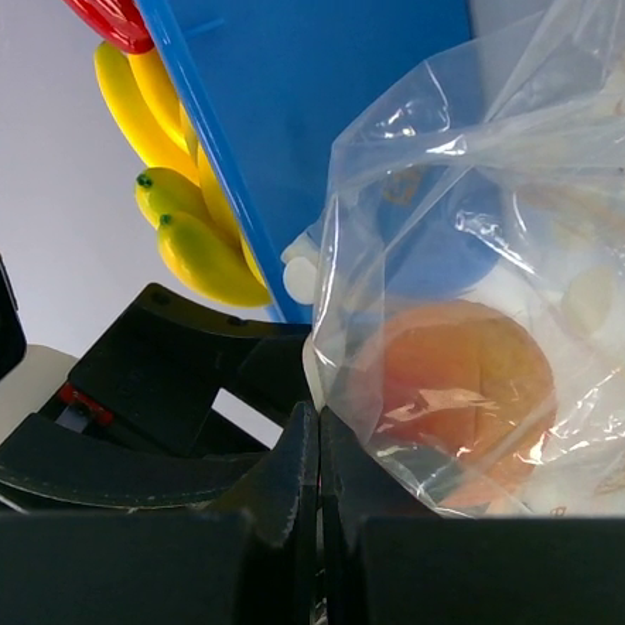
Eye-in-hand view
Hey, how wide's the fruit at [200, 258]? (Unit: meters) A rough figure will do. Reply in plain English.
For the fruit at [200, 258], the width is 0.03 m.

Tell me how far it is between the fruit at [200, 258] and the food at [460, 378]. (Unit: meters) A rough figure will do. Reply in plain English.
The segment joining the fruit at [200, 258] and the food at [460, 378] has a length of 0.16 m.

